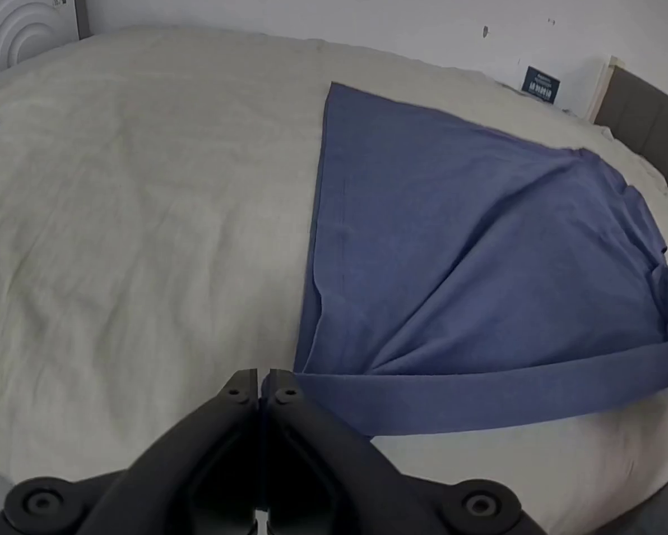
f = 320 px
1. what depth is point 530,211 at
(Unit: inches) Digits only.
11.5
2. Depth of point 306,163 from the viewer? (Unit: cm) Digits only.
28.3
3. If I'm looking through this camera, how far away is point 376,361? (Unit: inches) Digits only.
6.6
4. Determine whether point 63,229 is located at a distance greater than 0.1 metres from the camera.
Yes
